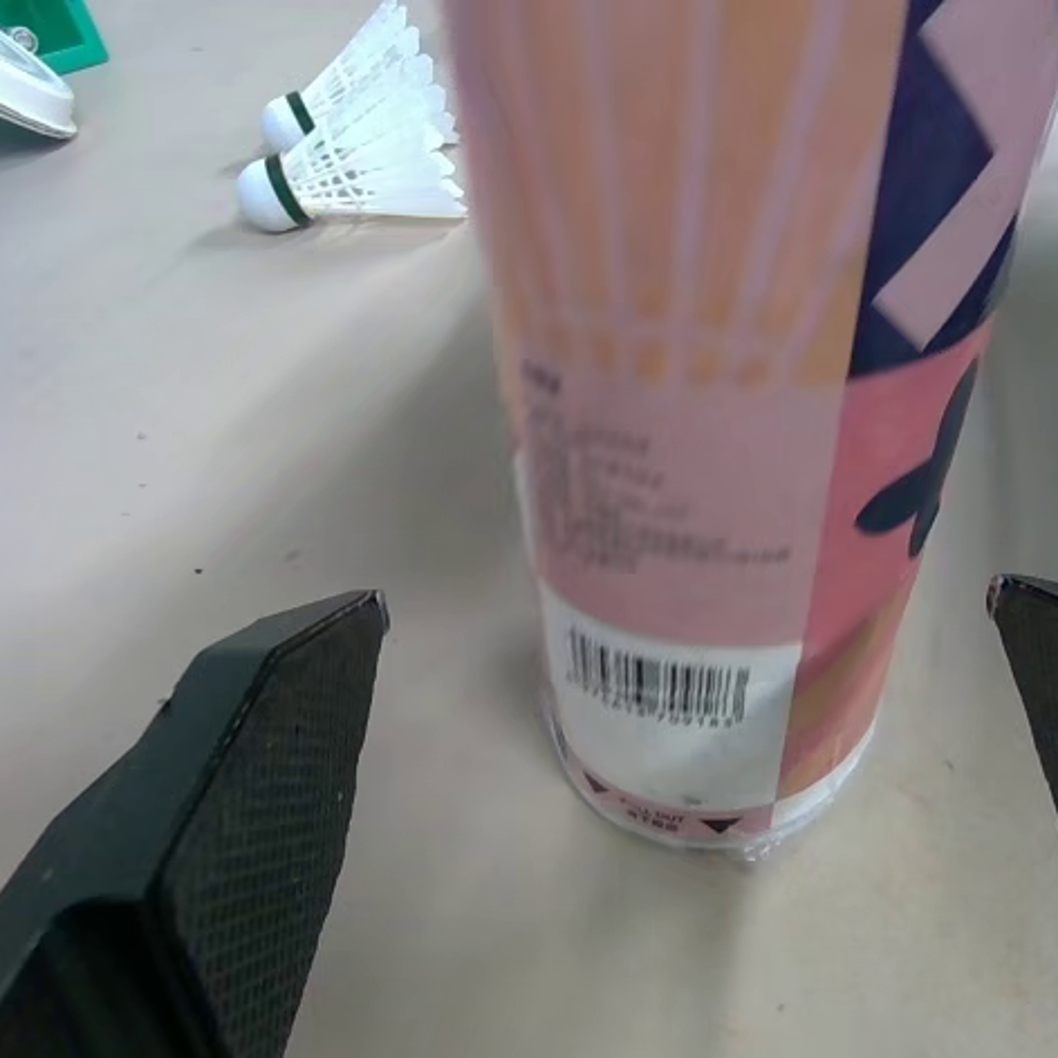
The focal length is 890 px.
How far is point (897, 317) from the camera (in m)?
0.080
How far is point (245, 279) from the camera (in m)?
0.294
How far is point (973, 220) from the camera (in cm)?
7.8
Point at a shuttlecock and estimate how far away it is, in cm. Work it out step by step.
Position in the image: (375, 162)
Edge pixels: (241, 173), (444, 155)
Apparent span = √((444 − 241)² + (173 − 155)²) = 204 px
Real span ≈ 7.1 cm
Depth = focal length × real span ÷ apparent span = 890 × 7.1 ÷ 204 = 31.0 cm
